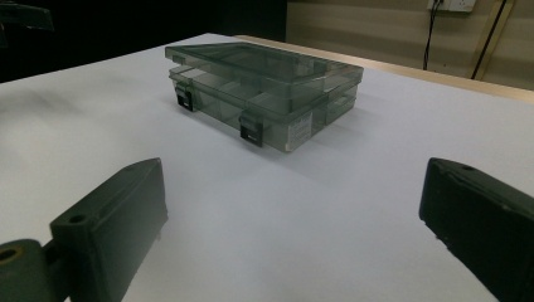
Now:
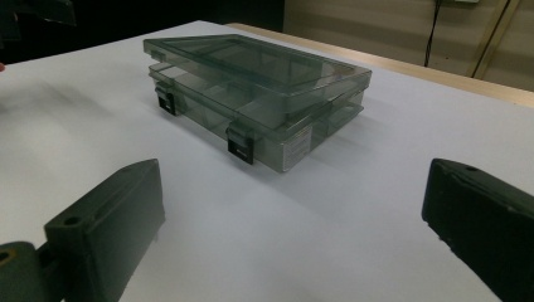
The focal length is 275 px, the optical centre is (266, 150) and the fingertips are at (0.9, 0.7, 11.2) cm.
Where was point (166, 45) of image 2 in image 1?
[186, 51]
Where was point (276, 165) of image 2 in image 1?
[282, 146]
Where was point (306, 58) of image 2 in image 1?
[307, 60]
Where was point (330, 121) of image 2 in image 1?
[328, 108]
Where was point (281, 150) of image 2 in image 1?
[286, 131]
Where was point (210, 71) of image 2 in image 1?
[226, 70]
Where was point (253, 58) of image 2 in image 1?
[260, 61]
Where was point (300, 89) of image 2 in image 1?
[301, 80]
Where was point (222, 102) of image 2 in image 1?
[235, 95]
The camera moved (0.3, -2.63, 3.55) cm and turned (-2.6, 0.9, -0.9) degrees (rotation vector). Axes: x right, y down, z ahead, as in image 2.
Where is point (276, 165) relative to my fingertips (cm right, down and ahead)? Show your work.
In image 1: (282, 146)
Lens distortion: small
Without the rotation = (282, 146) rotated by (2.6, -0.9, 0.9) degrees = (278, 134)
Shift in y = 134 - 165 = -31 px
Pixels from centre = 134 - 150 = -16 px
Depth = (focal length * move down - pixels from centre * move ahead) / shift = (275 * (-2.63) - (-16) * 3.55) / (-31) = (-723.25 - (-56.8)) / (-31) = -666.45 / (-31) = 21.5 cm
Right of the camera = (x - centre x) * depth / focal length = (276 - 266) * 21.5 / 275 = 0.8 cm
Down from the camera = (y - centre y) * depth / focal length = (165 - 150) * 21.5 / 275 = 1.2 cm
From the fingertips = (right, down, depth) - fingertips = (0.8, 1.2, 21.5) - (0.9, 0.7, 11.2) = (-0.1, 0.5, 10.3) cm
Would the fingertips close on that exact spot? no
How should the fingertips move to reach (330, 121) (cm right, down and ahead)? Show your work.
In image 1: (328, 108)
Lens distortion: small
Without the rotation = (328, 108) rotated by (2.6, -0.9, 0.9) degrees = (325, 96)
Shift in y = 96 - 121 = -25 px
Pixels from centre = 96 - 150 = -54 px
Depth = (focal length * move down - pixels from centre * move ahead) / shift = (275 * (-2.63) - (-54) * 3.55) / (-25) = (-723.25 - (-191.7)) / (-25) = -531.55 / (-25) = 21.3 cm
Right of the camera = (x - centre x) * depth / focal length = (330 - 266) * 21.3 / 275 = 5.0 cm
Down from the camera = (y - centre y) * depth / focal length = (121 - 150) * 21.3 / 275 = -2.2 cm
From the fingertips = (right, down, depth) - fingertips = (5.0, -2.2, 21.3) - (0.9, 0.7, 11.2) = (4.1, -2.9, 10.1) cm
Would the fingertips close on that exact spot? no
